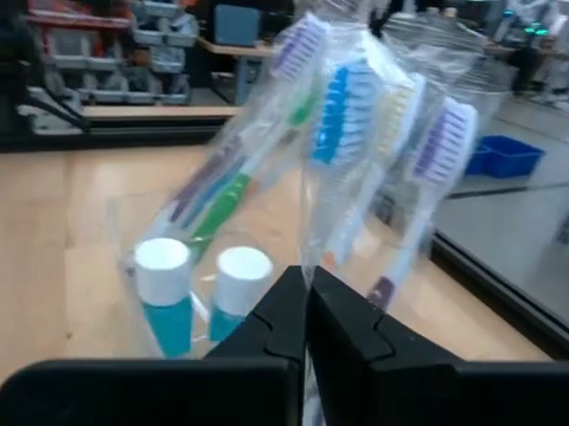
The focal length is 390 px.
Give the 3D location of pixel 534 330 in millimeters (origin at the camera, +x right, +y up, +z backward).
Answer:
(179, -85, -280)

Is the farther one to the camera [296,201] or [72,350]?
[296,201]

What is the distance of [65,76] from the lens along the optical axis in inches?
70.77

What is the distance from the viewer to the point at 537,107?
16.511ft

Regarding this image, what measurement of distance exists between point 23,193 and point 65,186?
0.04 meters

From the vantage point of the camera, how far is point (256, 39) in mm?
2051

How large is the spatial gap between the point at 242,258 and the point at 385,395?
0.360 ft

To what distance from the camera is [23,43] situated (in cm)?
38.2

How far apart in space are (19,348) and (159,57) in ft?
6.56

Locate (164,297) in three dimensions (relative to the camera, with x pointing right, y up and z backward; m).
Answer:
(-0.048, -0.034, -0.150)

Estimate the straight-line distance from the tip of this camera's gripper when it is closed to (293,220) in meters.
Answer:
0.27

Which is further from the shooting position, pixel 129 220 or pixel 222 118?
pixel 222 118

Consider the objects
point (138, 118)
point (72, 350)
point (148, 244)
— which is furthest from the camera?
point (138, 118)

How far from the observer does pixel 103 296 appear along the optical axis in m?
0.25

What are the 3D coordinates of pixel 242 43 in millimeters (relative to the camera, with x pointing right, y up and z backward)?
(-228, 911, -2033)

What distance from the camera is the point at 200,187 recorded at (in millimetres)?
195

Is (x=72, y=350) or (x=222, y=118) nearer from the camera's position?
(x=72, y=350)

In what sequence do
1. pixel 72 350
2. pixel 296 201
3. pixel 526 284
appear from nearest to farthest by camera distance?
pixel 72 350 → pixel 296 201 → pixel 526 284

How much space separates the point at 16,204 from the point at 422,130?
1.175ft

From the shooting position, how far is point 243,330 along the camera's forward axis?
0.218 feet

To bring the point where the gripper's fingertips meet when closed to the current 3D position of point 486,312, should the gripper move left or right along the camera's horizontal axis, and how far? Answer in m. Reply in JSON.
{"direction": "right", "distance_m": 0.152}

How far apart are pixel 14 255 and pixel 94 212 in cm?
7.8

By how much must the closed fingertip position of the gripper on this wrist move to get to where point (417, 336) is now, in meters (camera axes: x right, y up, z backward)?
(0.018, -0.002, 0.043)

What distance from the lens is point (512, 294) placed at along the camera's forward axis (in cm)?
29.8

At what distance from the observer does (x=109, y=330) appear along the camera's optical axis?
23.1 centimetres

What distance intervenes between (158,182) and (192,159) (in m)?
0.08

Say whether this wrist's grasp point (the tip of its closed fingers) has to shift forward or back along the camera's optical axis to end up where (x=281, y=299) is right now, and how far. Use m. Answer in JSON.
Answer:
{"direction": "back", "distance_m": 0.029}
